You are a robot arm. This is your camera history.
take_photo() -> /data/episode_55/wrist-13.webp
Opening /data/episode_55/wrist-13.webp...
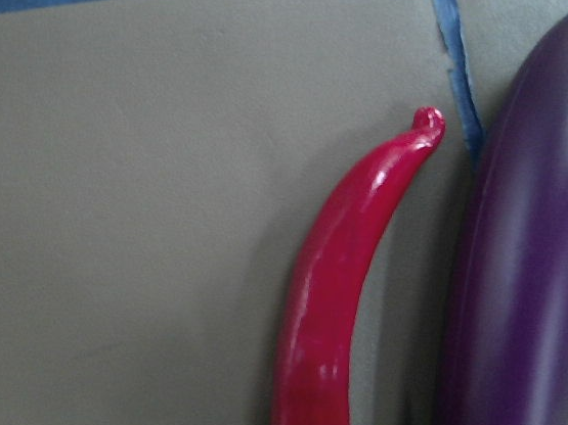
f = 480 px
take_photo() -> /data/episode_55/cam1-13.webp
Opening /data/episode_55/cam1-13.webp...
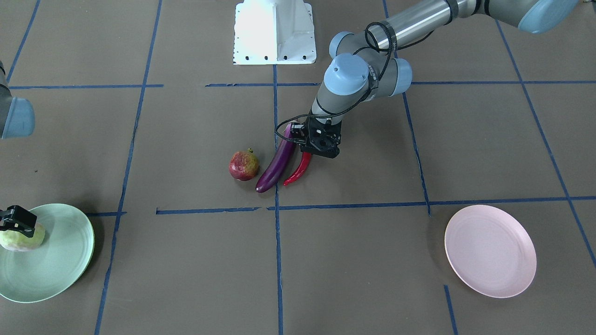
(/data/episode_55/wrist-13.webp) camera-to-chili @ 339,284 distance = 14.4 centimetres
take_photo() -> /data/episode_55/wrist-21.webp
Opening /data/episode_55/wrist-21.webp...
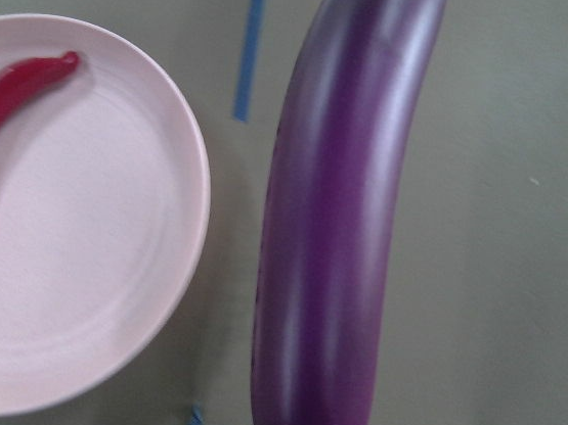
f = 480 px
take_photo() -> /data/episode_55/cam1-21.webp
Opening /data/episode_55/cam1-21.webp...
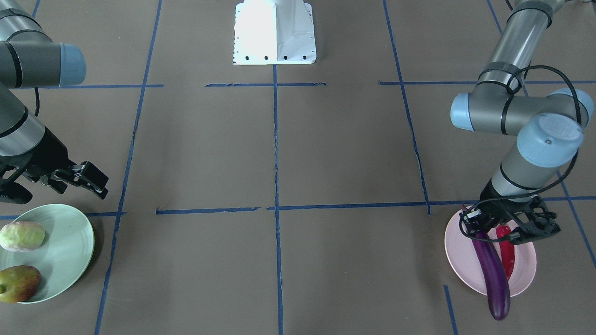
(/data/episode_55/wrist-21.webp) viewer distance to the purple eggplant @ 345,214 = 9.9 centimetres
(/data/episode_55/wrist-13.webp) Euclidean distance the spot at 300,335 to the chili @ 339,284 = 1.9 centimetres
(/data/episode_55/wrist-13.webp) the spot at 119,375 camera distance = 15.0 centimetres
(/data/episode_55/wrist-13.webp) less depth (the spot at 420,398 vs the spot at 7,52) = the spot at 7,52
